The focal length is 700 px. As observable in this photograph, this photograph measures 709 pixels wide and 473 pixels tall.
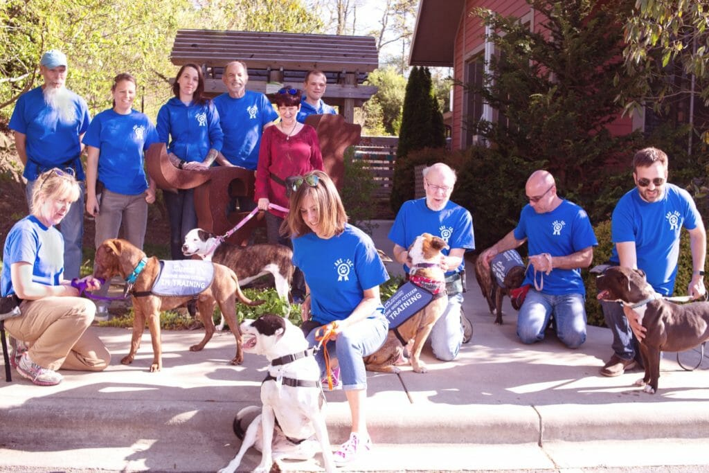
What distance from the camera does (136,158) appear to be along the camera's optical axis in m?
6.44

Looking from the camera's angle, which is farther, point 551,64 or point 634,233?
point 551,64

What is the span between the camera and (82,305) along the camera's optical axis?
182 inches

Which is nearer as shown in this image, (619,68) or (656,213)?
(656,213)

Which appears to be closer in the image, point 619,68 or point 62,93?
point 62,93

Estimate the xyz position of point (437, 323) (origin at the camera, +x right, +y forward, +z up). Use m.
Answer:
(0.64, 5.36, -0.67)

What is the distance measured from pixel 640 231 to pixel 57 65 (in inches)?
202

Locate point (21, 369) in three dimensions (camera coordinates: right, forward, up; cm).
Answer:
(-223, 466, -89)

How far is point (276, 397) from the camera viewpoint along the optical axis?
11.8 ft

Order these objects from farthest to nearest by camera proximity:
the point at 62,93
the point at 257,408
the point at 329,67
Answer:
the point at 329,67 > the point at 62,93 > the point at 257,408

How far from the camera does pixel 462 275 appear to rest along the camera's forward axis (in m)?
5.57

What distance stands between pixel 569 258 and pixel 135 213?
12.9 ft

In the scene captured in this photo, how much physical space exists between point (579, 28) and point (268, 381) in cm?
662

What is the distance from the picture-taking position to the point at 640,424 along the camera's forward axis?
14.2 ft

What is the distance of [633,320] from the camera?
4.64m

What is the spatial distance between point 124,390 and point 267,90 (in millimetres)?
8093

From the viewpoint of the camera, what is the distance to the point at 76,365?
4.86 meters

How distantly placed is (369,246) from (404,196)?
10914mm

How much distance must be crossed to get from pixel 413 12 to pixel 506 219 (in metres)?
37.3

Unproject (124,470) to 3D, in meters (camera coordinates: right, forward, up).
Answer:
(-1.26, 3.83, -1.29)

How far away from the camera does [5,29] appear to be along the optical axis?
28.0 ft

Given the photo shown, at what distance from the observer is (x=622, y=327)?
5.20m

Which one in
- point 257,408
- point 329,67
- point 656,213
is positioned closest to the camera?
point 257,408
